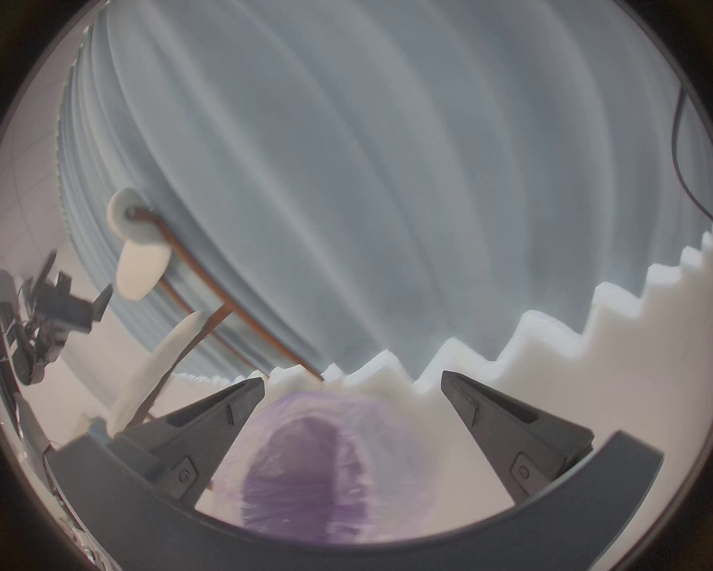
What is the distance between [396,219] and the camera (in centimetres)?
29.0

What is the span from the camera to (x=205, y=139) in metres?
0.24

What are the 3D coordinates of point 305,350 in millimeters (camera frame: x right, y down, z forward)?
(-153, 196, 565)

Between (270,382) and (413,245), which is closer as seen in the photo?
(413,245)

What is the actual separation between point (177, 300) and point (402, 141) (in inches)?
31.96

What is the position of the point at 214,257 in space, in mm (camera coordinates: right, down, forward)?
(-335, -69, 391)

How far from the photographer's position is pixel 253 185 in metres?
0.30

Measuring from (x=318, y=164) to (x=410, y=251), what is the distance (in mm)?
201

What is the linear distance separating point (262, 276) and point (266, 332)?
0.21m

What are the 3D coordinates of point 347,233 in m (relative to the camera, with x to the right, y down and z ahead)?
(-0.013, -0.079, 0.284)

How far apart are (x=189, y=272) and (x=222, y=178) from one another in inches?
15.57

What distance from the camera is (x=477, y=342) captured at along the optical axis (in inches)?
14.33

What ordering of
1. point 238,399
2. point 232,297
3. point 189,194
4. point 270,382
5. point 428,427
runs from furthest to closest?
point 270,382, point 232,297, point 428,427, point 189,194, point 238,399

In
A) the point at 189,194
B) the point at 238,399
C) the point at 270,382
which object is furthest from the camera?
the point at 270,382

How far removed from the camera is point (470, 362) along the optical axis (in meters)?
0.40

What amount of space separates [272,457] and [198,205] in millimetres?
458

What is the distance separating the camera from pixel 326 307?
1.461 feet

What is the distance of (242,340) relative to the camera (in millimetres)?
660

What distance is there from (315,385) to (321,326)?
0.30 metres

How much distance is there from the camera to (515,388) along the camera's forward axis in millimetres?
298

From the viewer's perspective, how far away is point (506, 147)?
204 millimetres

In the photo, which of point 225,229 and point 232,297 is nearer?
point 225,229

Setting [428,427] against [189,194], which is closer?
[189,194]
